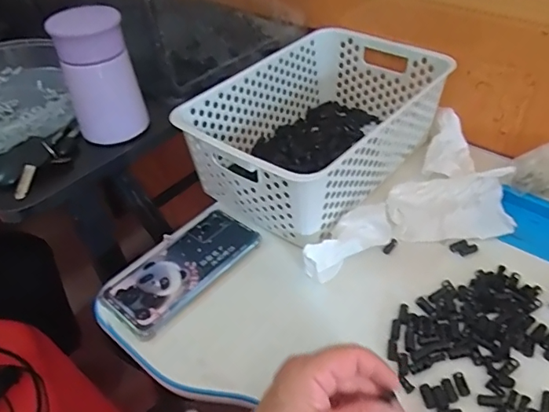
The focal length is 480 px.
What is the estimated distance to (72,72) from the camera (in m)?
0.491

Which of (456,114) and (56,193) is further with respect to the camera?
(456,114)

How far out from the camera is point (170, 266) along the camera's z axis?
1.653 feet

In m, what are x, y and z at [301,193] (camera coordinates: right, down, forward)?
(0.027, -0.013, 0.466)

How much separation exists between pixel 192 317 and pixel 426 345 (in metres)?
0.219

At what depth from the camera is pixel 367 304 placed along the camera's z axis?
466 mm

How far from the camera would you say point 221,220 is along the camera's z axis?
553 mm

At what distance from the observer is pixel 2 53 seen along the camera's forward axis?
66.8 cm

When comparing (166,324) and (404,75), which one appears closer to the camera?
(166,324)

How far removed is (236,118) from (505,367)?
416 millimetres

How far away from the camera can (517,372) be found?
1.323 ft

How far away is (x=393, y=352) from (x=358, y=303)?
2.34 inches

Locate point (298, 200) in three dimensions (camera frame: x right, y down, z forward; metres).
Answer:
(0.024, -0.005, 0.476)

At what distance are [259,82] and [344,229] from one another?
24.6 cm

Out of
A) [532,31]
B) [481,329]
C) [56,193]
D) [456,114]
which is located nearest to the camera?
[481,329]

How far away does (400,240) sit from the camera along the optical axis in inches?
20.70

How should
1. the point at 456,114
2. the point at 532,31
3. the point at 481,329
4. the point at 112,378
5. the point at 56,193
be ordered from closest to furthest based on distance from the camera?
the point at 481,329
the point at 56,193
the point at 532,31
the point at 456,114
the point at 112,378

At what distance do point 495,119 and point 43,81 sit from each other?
61.9cm

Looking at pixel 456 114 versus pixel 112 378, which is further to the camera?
pixel 112 378

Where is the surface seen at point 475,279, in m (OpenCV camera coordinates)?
(0.201, 0.073, 0.480)

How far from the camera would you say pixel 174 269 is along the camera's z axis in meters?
0.502

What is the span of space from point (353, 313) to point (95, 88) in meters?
0.348

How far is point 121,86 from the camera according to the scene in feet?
1.679
